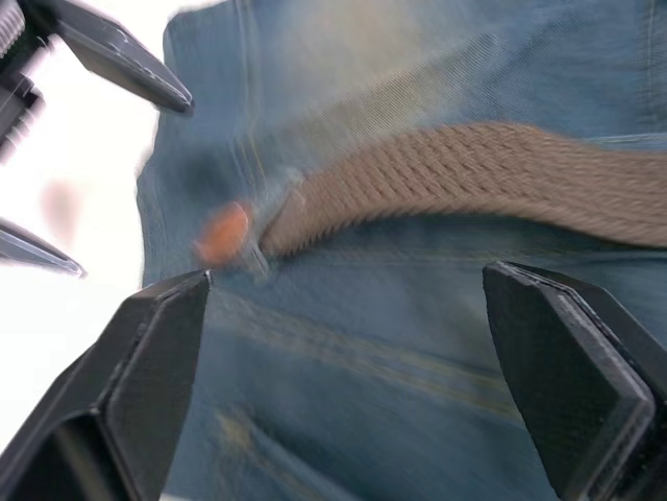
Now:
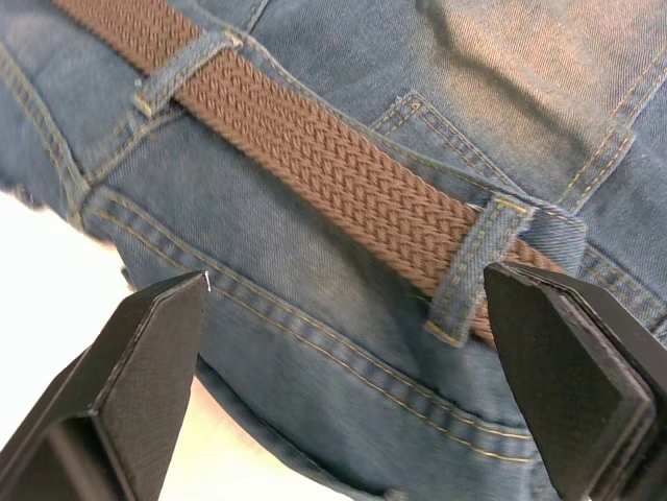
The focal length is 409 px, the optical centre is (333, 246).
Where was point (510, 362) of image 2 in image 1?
on the gripper
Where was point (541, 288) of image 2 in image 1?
on the gripper
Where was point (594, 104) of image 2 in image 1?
out of view
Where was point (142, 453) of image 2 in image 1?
on the gripper
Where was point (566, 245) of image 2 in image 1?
out of view
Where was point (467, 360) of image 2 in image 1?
out of view
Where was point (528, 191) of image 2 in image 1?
out of view
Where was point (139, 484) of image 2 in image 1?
on the gripper
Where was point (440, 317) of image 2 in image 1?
out of view
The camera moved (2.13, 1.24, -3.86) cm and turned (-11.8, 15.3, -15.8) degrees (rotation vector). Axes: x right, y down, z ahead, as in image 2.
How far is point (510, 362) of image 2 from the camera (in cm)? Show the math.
Same point in image 1: it moves with the camera, so can't triangulate
Depth ≈ 8.6 cm
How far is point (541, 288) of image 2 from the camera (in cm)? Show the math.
Same point in image 1: it moves with the camera, so can't triangulate
Depth ≈ 7.4 cm
